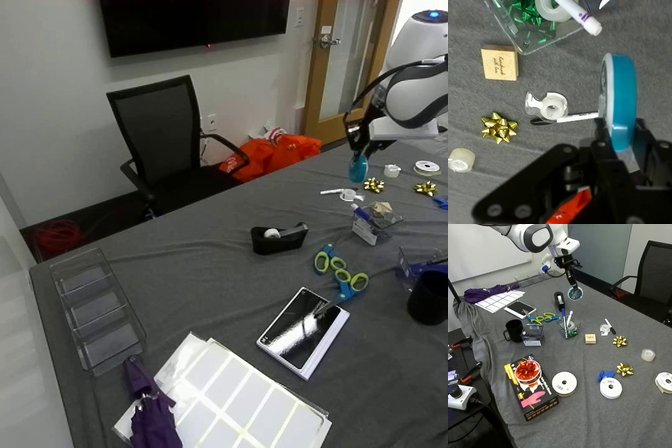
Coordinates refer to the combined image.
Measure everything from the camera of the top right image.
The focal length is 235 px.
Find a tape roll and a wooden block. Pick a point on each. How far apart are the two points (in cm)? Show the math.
Tape roll: at (460, 159), depth ≈ 51.3 cm
Wooden block: at (500, 64), depth ≈ 36.8 cm
Difference across the image ≈ 22.5 cm
Depth difference = 51.3 - 36.8 = 14.5 cm
Total distance = sqrt(difference across the image^2 + depth difference^2) = sqrt(22.5^2 + 14.5^2) = 26.8 cm
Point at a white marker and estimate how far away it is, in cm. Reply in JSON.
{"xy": [578, 117], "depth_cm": 46.4}
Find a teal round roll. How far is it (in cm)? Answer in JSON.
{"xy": [625, 89], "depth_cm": 15.7}
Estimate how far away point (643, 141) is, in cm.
14.3
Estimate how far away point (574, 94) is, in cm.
44.0
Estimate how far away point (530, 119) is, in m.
0.476
